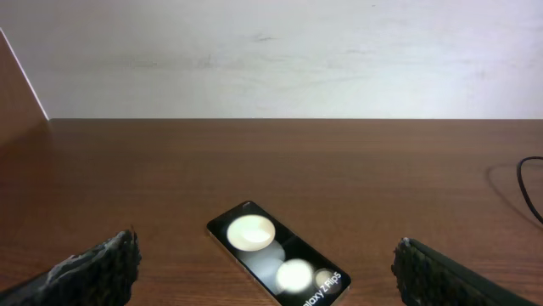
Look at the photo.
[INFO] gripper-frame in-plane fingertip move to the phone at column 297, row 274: right 2.6 centimeters / down 16.0 centimeters
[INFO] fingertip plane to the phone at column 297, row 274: 12.5 centimeters
